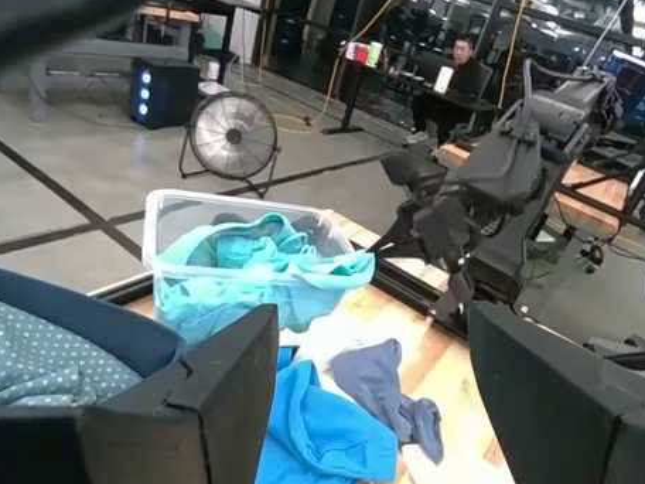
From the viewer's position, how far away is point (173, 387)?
0.066 meters

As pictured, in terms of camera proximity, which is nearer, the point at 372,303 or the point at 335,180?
the point at 372,303

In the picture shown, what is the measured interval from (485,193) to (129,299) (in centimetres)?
47.6

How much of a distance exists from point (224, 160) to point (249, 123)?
291 mm

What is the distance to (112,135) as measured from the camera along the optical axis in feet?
11.198

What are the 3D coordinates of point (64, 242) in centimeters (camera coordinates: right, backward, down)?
(-120.4, -216.4, 0.4)

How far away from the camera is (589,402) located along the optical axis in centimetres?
6.3

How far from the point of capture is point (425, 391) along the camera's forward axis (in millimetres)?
630

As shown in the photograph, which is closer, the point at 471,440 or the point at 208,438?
the point at 208,438

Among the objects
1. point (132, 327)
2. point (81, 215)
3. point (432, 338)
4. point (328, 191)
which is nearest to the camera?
point (132, 327)

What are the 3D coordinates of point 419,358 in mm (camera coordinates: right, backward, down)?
(147, -690, 177)

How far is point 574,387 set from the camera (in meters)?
0.066

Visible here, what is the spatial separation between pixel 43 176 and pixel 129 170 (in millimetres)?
500

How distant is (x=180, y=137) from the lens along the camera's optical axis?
3.722 m

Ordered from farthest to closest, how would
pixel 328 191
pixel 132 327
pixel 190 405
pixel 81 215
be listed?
pixel 328 191 → pixel 81 215 → pixel 132 327 → pixel 190 405

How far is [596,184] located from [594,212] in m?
0.287

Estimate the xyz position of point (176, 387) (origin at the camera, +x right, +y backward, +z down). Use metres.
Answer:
(-0.021, -0.066, 0.021)

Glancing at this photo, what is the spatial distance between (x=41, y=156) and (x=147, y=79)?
1.028 meters

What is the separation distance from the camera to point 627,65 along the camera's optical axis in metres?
2.559

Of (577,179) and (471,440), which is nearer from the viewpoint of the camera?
(471,440)

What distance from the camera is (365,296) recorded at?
799mm

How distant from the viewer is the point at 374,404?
0.528 metres

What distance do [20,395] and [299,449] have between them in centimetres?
25.3
